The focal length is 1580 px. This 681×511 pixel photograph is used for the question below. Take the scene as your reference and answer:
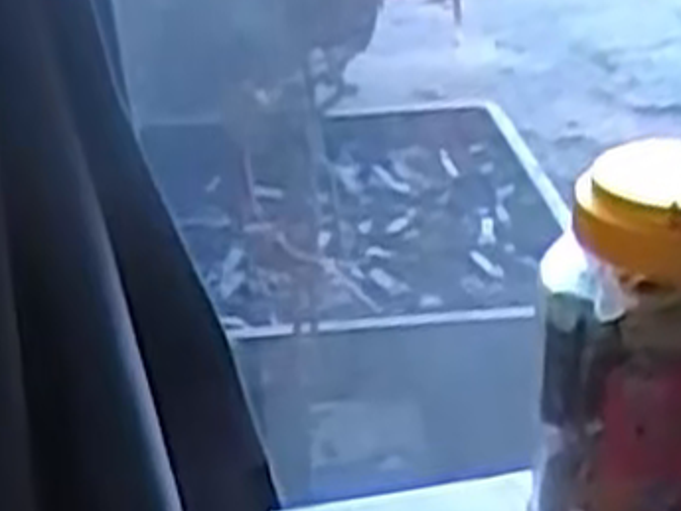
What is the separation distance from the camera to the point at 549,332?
0.614 metres

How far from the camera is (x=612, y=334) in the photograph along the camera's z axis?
1.961ft

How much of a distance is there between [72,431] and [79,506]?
43 mm

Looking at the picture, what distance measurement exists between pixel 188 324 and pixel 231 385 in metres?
0.050

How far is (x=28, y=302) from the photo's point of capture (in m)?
0.617

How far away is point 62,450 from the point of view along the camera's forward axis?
2.191ft

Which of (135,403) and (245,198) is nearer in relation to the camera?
(135,403)

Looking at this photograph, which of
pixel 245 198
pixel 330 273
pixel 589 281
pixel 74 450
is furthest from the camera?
pixel 245 198

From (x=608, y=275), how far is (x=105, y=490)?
237 mm

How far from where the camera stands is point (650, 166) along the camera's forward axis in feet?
2.012

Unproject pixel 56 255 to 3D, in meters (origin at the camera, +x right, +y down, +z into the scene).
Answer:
(-0.104, 0.000, 0.592)

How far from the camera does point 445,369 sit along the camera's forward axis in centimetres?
123.9

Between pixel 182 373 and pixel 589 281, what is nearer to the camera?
pixel 589 281

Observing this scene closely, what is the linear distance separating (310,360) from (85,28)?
2.224ft

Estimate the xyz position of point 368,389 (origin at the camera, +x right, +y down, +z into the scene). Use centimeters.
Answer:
(2.2, 10.6, 124.1)

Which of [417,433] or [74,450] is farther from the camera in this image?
[417,433]

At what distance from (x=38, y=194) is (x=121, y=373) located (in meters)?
0.104

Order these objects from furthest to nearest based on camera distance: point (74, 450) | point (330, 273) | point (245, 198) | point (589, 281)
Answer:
point (245, 198), point (330, 273), point (74, 450), point (589, 281)

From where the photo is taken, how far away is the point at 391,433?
4.160ft

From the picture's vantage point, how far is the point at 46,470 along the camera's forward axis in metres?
0.676

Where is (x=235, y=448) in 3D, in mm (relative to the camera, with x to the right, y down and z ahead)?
(-48, 89, 728)

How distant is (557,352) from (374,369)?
628 millimetres

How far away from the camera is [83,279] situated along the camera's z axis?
59.9 cm
